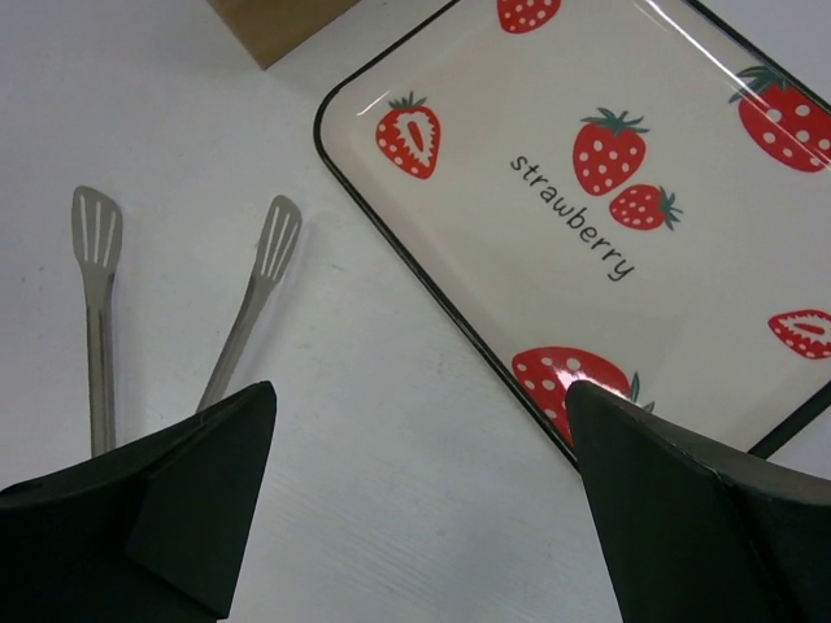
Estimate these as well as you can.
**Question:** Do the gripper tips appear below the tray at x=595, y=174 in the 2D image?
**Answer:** Yes.

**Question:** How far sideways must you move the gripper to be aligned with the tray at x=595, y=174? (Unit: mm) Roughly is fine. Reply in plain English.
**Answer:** For the fingers to line up with the tray, the hand should shift 113 millimeters right.

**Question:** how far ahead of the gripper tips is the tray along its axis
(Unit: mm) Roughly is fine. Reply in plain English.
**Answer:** Ignoring sideways offset, the tray is ahead of the fingertips along the approach axis by 207 millimeters.

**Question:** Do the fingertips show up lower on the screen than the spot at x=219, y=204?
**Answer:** Yes.

